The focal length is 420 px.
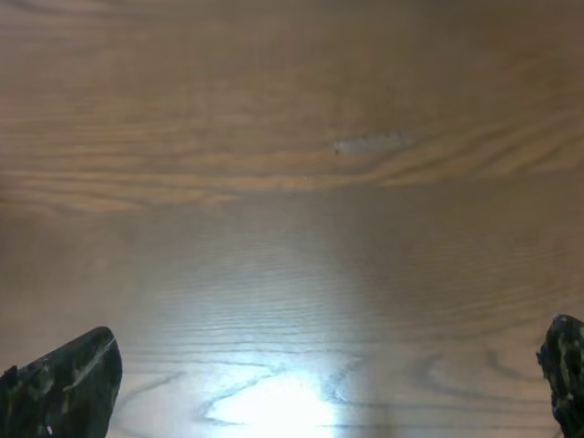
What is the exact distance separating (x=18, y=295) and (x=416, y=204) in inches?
17.26

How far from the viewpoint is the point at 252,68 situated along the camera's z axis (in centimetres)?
44.6

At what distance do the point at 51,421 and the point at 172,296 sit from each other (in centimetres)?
39.1

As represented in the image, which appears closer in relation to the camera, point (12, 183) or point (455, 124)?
point (455, 124)

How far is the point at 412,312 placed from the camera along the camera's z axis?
434 mm

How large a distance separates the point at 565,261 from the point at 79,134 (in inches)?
20.84

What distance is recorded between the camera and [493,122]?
1.384ft

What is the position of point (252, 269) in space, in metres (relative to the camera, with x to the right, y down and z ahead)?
(-0.040, 0.053, 0.450)

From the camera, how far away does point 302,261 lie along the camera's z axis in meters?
0.445

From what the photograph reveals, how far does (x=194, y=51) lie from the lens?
0.452 m

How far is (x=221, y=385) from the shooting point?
456 millimetres

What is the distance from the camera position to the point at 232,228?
1.481 feet

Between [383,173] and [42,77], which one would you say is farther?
[42,77]

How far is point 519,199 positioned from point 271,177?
0.850ft

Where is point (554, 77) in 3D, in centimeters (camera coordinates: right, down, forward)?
(27.3, -14.7, 41.5)

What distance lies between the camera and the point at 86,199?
0.466 meters

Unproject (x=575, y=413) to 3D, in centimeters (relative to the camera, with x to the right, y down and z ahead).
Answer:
(5.7, 3.9, 8.1)

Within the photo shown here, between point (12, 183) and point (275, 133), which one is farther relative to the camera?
point (12, 183)

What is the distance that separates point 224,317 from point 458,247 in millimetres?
256

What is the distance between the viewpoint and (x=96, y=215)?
466 mm

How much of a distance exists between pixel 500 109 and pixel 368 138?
0.457ft
